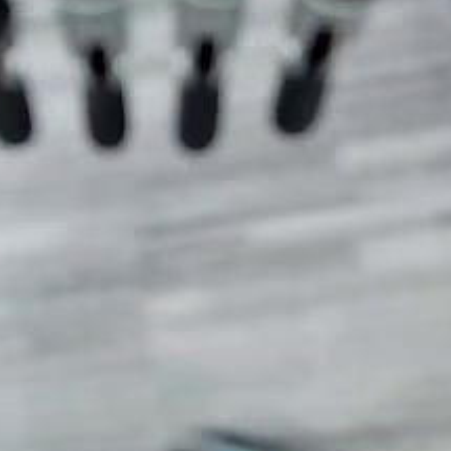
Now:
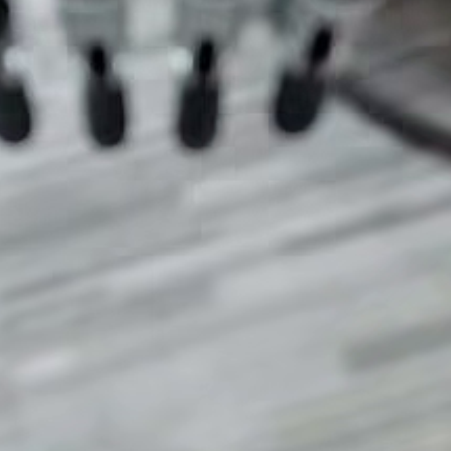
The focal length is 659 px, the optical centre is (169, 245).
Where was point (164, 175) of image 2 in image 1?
[322, 130]
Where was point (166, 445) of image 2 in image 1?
[289, 397]
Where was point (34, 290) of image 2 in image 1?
[178, 227]
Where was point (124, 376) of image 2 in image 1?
[256, 323]
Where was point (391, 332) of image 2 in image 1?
out of view
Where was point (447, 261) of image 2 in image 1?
out of view
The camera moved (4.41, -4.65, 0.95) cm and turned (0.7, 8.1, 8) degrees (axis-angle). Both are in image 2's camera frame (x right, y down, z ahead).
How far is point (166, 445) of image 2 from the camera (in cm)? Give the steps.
Same point in image 1: (289, 397)
Lens distortion: small
Corrected for the turn = (289, 397) rotated by (-0.7, -8.1, -8) degrees = (215, 391)
Disparity in y = 391 - 445 = -54 px
Pixels from centre = 391 - 245 = 146 px
Depth = (focal length * move down - pixels from centre * move ahead) / disparity = (659 * (-4.65) - 146 * 0.95) / (-54) = (-3064.35 - 138.7) / (-54) = -3203.05 / (-54) = 59.3 cm
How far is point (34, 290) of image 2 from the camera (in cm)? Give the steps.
Same point in image 1: (178, 227)
Lens distortion: small
Corrected for the turn = (178, 227) rotated by (-0.7, -8.1, -8) degrees = (83, 240)
Disparity in y = 240 - 290 = -50 px
Pixels from centre = 240 - 245 = -5 px
Depth = (focal length * move down - pixels from centre * move ahead) / disparity = (659 * (-4.65) - (-5) * 0.95) / (-50) = (-3064.35 - (-4.75)) / (-50) = -3059.6 / (-50) = 61.2 cm
